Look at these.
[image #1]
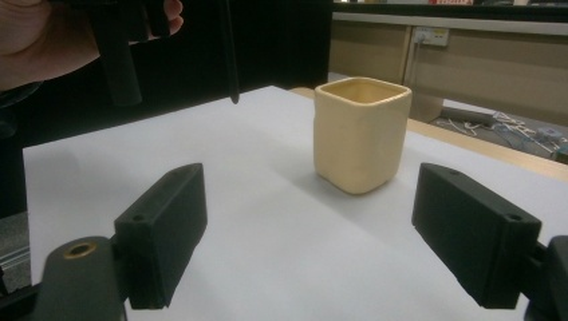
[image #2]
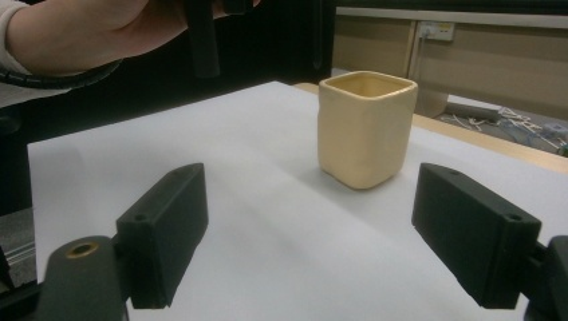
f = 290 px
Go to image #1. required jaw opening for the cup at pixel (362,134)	10.0cm
